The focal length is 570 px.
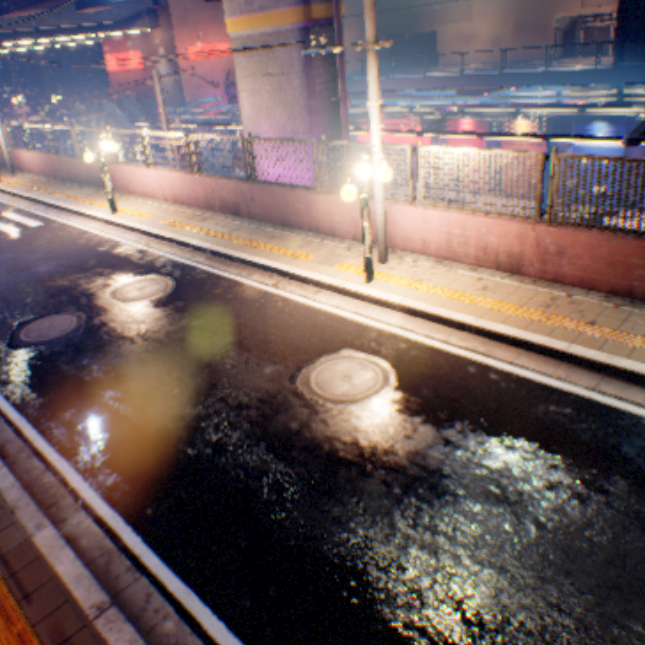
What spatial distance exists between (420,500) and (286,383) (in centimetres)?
278

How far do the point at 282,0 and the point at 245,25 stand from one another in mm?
1572

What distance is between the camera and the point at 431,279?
1069 cm

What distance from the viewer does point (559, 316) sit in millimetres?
9068

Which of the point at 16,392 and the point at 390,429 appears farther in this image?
the point at 16,392

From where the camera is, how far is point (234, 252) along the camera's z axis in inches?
507

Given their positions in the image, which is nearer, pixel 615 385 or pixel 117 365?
pixel 615 385

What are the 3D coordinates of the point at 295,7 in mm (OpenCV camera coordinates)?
(-684, -7710, 13067)

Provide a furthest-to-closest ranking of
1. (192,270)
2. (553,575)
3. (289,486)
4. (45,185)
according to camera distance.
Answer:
(45,185)
(192,270)
(289,486)
(553,575)

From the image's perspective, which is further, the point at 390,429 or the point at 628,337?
the point at 628,337

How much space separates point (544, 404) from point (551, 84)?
28.3 metres

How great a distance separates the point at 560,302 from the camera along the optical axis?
950 cm

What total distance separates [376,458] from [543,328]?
3585 mm

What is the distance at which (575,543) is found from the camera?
5.75 meters

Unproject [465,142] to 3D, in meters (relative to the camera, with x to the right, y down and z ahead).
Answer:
(8.70, -11.28, 34.85)

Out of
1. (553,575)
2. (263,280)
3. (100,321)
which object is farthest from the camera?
(263,280)

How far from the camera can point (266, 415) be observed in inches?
306

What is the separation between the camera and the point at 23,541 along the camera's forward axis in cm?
584

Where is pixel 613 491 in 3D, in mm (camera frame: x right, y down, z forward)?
(2928, 1666, 6266)

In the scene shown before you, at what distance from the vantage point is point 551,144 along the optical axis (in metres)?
30.6

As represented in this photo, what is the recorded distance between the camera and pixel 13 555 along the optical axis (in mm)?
5696

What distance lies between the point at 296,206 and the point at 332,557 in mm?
9332

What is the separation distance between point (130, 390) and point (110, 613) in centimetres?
390
